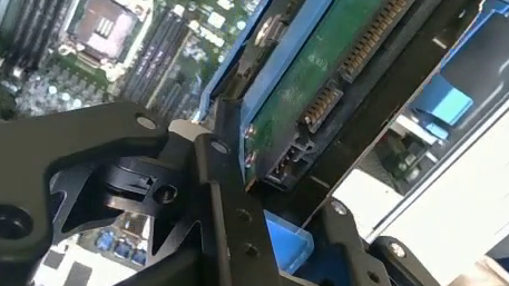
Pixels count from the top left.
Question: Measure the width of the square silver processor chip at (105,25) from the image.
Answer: 0.049 metres

